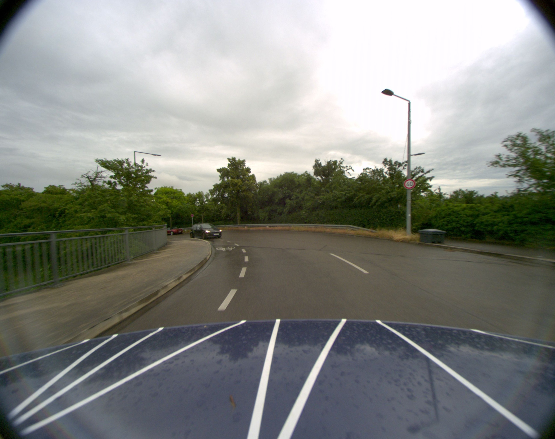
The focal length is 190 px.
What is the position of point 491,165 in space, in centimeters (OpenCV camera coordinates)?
(1060, -280, 969)

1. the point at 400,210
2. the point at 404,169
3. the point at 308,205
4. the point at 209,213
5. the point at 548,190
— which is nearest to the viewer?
the point at 548,190

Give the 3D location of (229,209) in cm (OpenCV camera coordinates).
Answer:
(-780, -190, 3060)

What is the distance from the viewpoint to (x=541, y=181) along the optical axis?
298 inches

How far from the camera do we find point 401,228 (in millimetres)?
14330

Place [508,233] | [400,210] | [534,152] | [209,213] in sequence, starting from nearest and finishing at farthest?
[534,152]
[508,233]
[400,210]
[209,213]

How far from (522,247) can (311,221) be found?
54.2 ft

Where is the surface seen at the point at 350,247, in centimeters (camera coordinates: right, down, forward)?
(386, 141, 1048)

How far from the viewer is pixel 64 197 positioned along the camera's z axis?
15.6 m

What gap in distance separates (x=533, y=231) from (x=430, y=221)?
6.40 m

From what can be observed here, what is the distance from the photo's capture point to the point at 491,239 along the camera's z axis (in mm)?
10084

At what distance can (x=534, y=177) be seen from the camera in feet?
25.5

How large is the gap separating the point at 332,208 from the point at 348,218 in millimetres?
2817

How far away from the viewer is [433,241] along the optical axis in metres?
10.1

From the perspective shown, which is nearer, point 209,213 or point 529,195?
point 529,195

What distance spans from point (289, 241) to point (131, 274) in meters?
9.54

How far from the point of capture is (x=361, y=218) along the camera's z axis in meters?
17.6

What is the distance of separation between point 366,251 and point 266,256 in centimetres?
483

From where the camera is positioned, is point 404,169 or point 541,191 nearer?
point 541,191

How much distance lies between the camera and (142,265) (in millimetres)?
6725

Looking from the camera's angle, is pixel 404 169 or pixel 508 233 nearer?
pixel 508 233

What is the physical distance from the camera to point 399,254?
8.45 m

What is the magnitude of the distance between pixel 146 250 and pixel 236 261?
3.70 m
